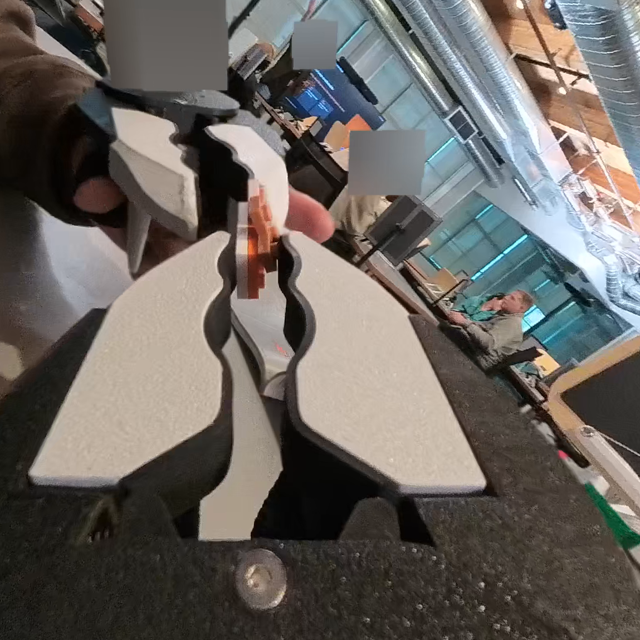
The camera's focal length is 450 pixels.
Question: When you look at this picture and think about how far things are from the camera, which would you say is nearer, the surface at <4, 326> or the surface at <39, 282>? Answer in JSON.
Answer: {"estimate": "surface at <4, 326>"}

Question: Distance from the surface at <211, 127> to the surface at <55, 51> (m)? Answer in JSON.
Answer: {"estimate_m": 0.520}

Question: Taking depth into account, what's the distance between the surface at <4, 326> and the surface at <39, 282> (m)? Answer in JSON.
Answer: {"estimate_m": 0.047}

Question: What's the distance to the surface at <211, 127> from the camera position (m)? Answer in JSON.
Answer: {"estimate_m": 0.200}

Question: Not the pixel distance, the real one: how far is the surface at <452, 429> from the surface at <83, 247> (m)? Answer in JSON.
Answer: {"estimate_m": 0.312}

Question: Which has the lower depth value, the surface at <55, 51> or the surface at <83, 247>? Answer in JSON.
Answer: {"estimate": "surface at <83, 247>"}

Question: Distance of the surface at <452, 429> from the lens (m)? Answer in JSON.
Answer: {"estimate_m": 0.078}

